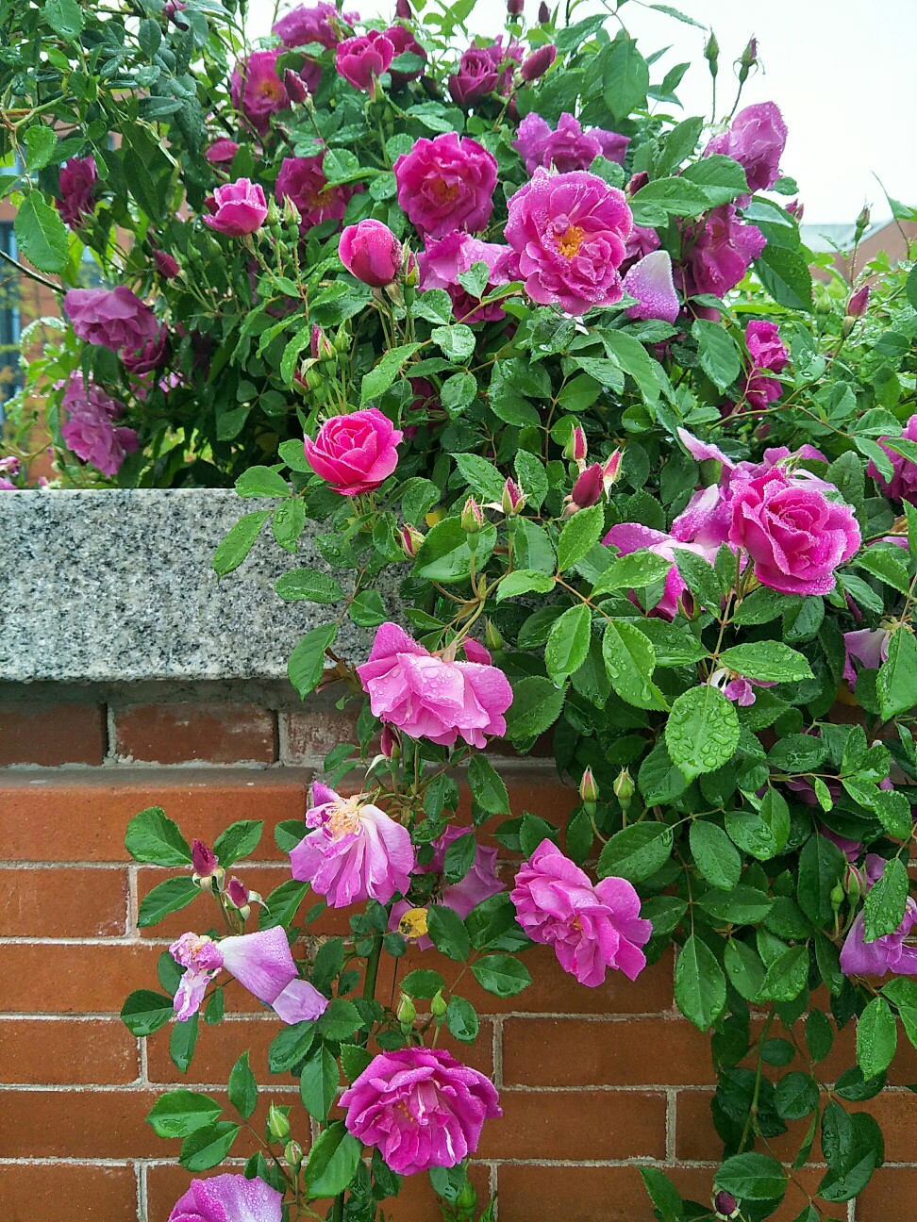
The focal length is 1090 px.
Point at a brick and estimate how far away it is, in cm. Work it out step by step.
Location: (606, 1052)
Endpoints: (503, 1049), (708, 1055)
Size in the image = √((708 − 503)² + (1055 − 1049)²) = 205 px
Actual size ≈ 14.7 cm
Depth = focal length × actual size / size in the image = 1090 × 14.7 / 205 = 78.2 cm
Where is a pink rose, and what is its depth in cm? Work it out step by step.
Location: (433, 692)
Endpoints: (363, 663), (505, 722)
Size in the image = √((505 − 363)² + (722 − 663)²) = 154 px
Actual size ≈ 7.7 cm
Depth = focal length × actual size / size in the image = 1090 × 7.7 / 154 = 54.5 cm
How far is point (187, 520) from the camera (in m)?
0.729
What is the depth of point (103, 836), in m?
0.776
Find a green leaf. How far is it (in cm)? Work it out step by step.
Location: (699, 983)
Endpoints: (692, 933), (706, 1031)
Size in the image = √((706 − 692)² + (1031 − 933)²) = 99 px
Actual size ≈ 5.4 cm
Depth = focal length × actual size / size in the image = 1090 × 5.4 / 99 = 59.5 cm
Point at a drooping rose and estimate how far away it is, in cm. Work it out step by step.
Location: (420, 1109)
Endpoints: (340, 1105), (502, 1113)
Size in the image = √((502 − 340)² + (1113 − 1105)²) = 162 px
Actual size ≈ 8.8 cm
Depth = focal length × actual size / size in the image = 1090 × 8.8 / 162 = 59.2 cm
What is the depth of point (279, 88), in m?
0.792
